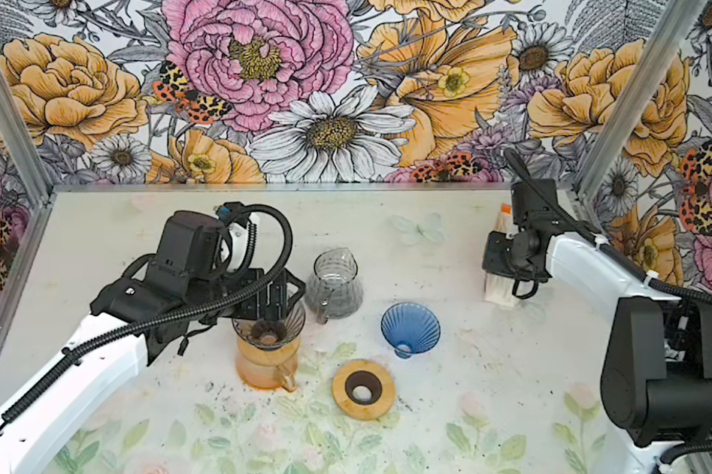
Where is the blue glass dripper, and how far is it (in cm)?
(409, 328), 97.5 cm
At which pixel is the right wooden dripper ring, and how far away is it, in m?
(364, 412), 0.892 m
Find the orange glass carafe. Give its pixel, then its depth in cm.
(258, 368), 89.4 cm
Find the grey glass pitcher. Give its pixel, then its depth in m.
(340, 294), 0.989 m
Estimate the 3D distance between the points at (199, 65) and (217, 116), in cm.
11.4
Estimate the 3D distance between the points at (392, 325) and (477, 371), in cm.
16.4
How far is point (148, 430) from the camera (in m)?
0.903
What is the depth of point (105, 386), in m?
0.522
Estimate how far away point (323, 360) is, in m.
0.979
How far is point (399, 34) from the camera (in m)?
1.011
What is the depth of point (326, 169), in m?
1.251
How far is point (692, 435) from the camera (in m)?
0.542
